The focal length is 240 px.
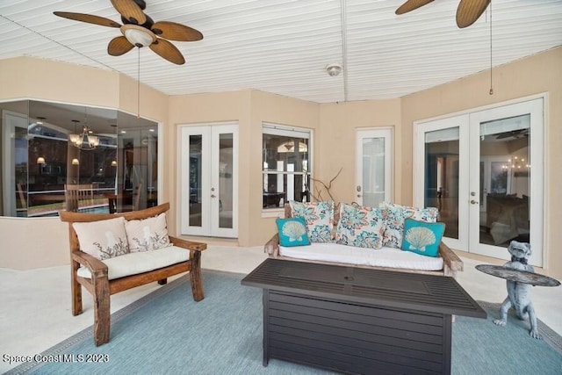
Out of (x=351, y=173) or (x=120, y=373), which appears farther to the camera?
(x=351, y=173)

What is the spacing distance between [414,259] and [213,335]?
1836mm

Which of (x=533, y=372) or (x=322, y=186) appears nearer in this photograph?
(x=533, y=372)

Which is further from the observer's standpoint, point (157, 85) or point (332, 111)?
point (332, 111)

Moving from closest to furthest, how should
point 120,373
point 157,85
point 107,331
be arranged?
point 120,373 < point 107,331 < point 157,85

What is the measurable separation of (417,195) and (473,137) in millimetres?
1257

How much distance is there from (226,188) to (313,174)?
1832 mm

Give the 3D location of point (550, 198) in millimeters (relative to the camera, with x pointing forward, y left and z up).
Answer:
(3076, -3394, -144)

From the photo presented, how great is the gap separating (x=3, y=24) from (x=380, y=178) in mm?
5808

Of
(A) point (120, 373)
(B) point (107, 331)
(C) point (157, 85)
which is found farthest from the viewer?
(C) point (157, 85)

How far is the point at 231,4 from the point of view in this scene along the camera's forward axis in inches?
90.8

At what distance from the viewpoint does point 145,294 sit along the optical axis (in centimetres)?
256

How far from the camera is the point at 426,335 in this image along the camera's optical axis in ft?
4.46

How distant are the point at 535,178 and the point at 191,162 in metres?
5.37

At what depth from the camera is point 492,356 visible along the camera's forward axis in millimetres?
1686

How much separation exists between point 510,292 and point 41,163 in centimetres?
559

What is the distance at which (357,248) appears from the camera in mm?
2590

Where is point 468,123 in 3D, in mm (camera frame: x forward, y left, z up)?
(3816, -2933, 1003)

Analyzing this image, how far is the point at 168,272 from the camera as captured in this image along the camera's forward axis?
2.27 m

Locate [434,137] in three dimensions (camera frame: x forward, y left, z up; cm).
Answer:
(430, -270, 88)

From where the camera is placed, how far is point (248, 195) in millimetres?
4422

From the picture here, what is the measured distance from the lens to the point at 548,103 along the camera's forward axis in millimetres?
3076

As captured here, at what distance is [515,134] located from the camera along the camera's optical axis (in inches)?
134
